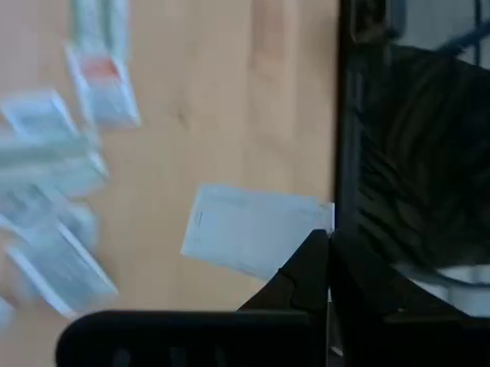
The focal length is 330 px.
### What length does the white packet at pixel (100, 72) have?
A. 34 millimetres
B. 49 millimetres
B

### To pick up the white packet at pixel (100, 72), how wide is it across?
A. 34 millimetres
B. 10 millimetres
C. 18 millimetres
A

